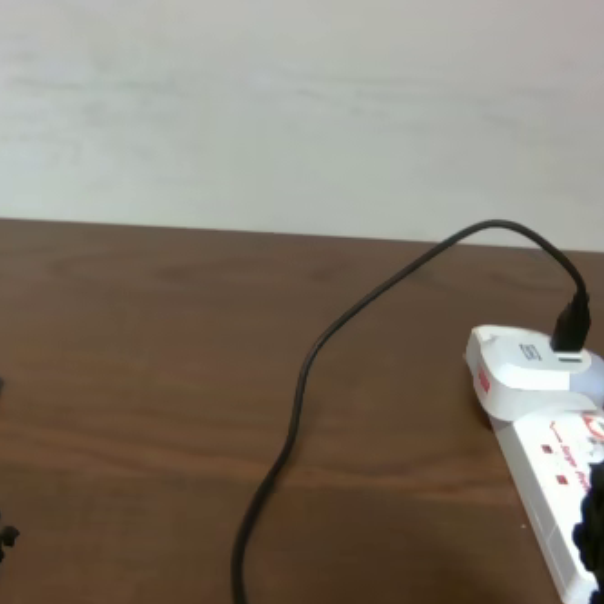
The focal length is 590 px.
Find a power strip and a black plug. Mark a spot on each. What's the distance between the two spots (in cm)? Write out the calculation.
Power strip: at (537, 389), depth ≈ 32.0 cm
Black plug: at (574, 320), depth ≈ 32.6 cm
Gap across the image ≈ 4.4 cm
Depth gap = 32.6 - 32.0 = 0.6 cm
Total distance = √(gap across the image² + depth gap²) = √(4.4² + 0.6²) = 4.4 cm
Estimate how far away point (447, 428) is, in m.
0.363
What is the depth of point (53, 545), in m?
0.283
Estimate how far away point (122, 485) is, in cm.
31.7
